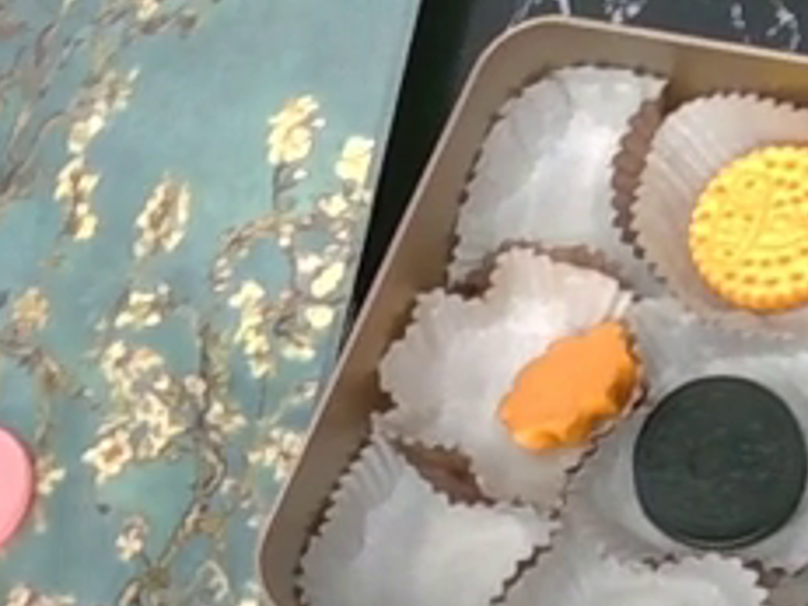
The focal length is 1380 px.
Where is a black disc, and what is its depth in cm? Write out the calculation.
Pixel: (725, 439)
Edges: (634, 462), (806, 462)
Apparent span = 806 - 634 = 172 px
True span: about 4.4 cm
Distance = focal length * true span / apparent span = 1380 * 4.4 / 172 = 35.3 cm
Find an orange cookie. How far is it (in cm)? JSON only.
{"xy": [778, 229], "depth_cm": 37.4}
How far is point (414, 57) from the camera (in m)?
0.46
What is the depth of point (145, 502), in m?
0.45
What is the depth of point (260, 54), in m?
0.48
